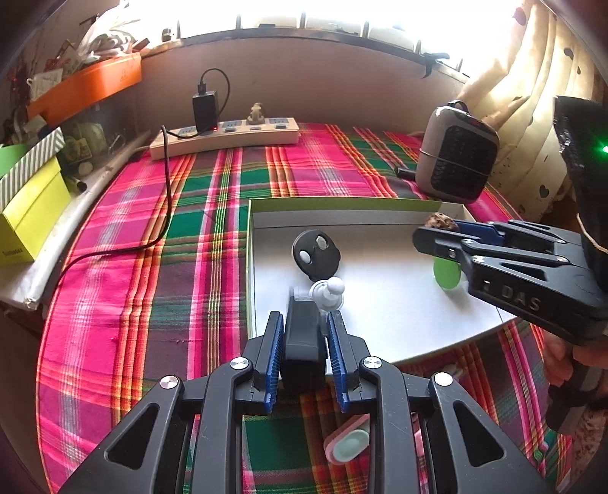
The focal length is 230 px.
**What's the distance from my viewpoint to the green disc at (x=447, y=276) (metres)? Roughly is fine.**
Approximately 0.18 m.

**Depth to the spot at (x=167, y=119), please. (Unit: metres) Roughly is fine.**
About 0.41 m.

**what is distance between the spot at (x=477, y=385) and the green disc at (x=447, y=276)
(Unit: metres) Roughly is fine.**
It's about 0.10 m.

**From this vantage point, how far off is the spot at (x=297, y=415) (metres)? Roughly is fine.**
Close to 0.12 m.

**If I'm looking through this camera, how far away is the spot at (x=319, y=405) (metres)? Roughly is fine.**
About 0.13 m.

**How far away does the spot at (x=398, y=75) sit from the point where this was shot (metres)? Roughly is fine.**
Estimated at 0.39 m.

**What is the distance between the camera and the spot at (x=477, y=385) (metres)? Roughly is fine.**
Roughly 0.13 m.

